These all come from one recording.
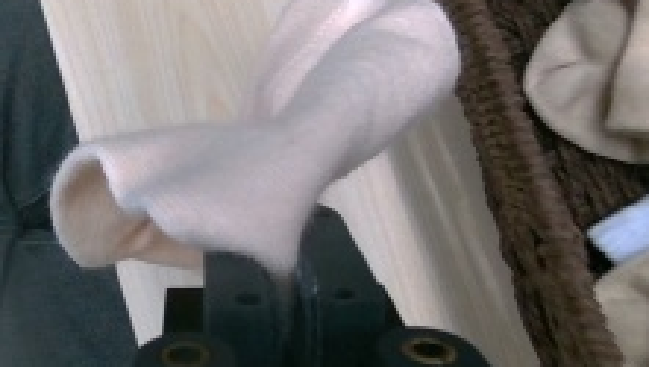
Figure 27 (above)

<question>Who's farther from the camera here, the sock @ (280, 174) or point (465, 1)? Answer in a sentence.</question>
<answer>Between the sock @ (280, 174) and point (465, 1), the greater distance from the camera belongs to point (465, 1).</answer>
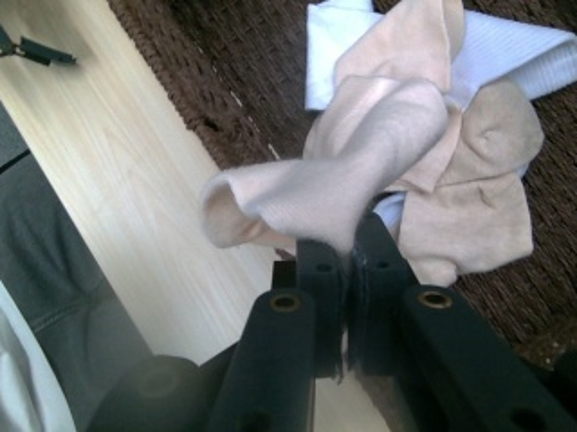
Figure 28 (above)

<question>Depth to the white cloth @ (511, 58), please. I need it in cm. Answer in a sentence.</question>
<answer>The range from the camera to the white cloth @ (511, 58) is 24.9 cm.</answer>
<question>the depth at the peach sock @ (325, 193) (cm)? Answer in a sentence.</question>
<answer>In camera coordinates, the peach sock @ (325, 193) has a depth of 10.7 cm.</answer>
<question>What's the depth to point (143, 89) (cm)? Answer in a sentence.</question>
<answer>In camera coordinates, point (143, 89) has a depth of 33.6 cm.</answer>
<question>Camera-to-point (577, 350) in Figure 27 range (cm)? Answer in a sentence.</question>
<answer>The estimated depth of point (577, 350) in Figure 27 from the camera is 17.5 cm.</answer>
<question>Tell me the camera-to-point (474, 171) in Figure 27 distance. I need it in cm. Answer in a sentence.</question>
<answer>Point (474, 171) in Figure 27 appears at a camera distance of 28.5 cm.</answer>
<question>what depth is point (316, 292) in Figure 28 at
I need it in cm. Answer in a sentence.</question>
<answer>Point (316, 292) in Figure 28 is at a depth of 8.3 cm.</answer>
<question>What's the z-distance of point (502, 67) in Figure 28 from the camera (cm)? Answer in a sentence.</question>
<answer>Seen from the camera, point (502, 67) in Figure 28 lies at a depth of 25.0 cm.</answer>
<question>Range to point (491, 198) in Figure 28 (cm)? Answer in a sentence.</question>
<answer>The range from the camera to point (491, 198) in Figure 28 is 25.5 cm.</answer>
